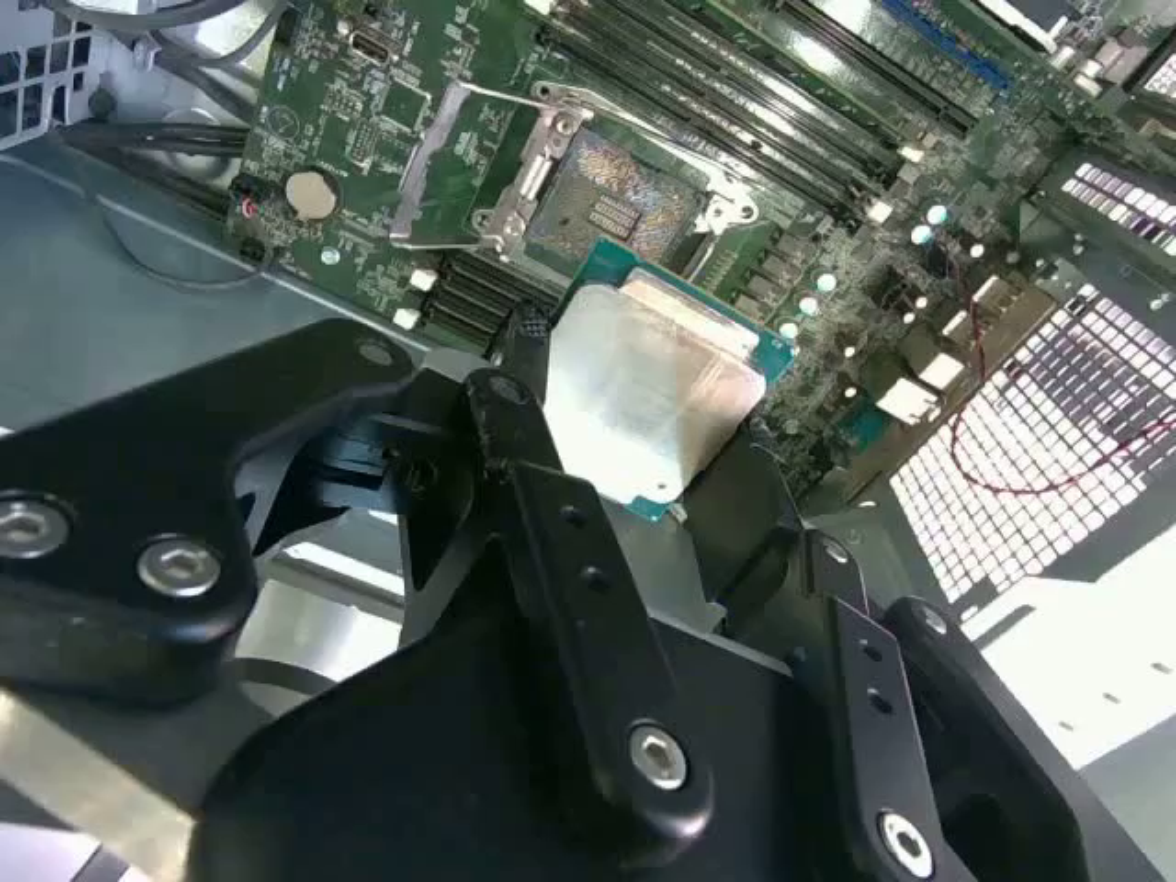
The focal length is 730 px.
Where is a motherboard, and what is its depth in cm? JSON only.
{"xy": [835, 164], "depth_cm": 28.5}
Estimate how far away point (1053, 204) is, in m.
0.280
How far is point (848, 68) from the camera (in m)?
0.264
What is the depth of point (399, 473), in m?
0.105
